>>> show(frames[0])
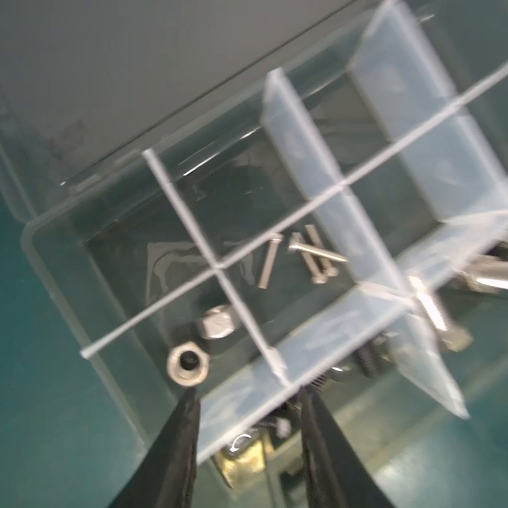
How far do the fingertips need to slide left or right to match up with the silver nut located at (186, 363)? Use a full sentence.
I need to move sideways to line up with the silver nut located at (186, 363), and the move is 3.8 centimeters to the left.
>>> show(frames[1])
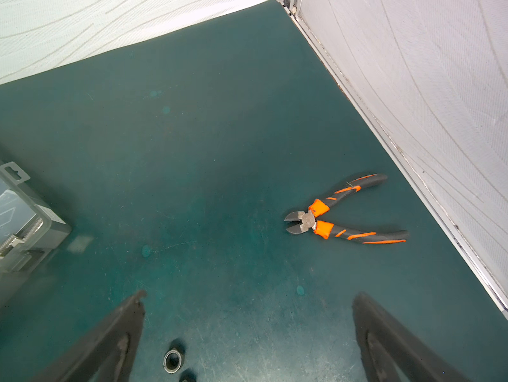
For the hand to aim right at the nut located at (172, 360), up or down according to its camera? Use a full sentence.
For the fingers to point right at the nut located at (172, 360), the wrist-cam view says move down.
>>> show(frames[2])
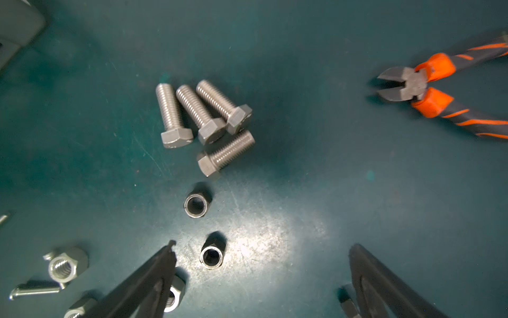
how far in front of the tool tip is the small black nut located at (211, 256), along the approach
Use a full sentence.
The along-axis distance from the fingertips to the small black nut located at (211, 256) works out to 5.1 centimeters.
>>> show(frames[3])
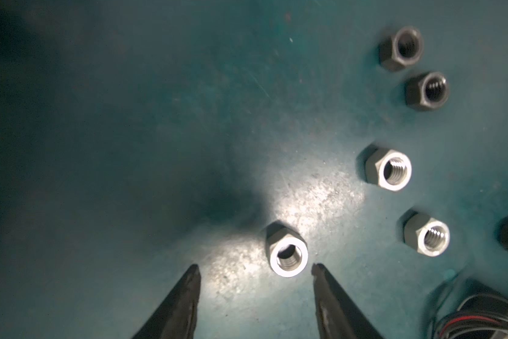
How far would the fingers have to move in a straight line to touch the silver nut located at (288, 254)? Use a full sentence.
Measured at the fingertips, my distance to the silver nut located at (288, 254) is 4.5 centimeters.
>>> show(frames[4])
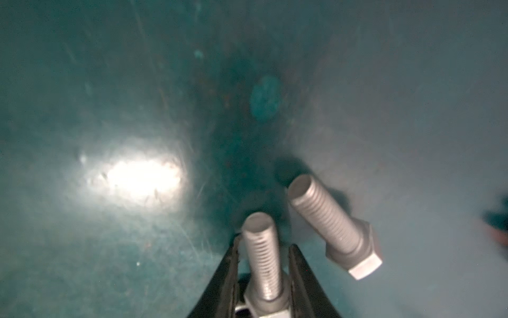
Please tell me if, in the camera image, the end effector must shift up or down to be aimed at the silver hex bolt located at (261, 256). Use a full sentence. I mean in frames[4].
Aiming the end effector at the silver hex bolt located at (261, 256) requires, in the camera image, a move up.
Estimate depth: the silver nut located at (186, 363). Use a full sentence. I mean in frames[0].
The camera's distance to the silver nut located at (186, 363) comes out to 18.2 centimeters.
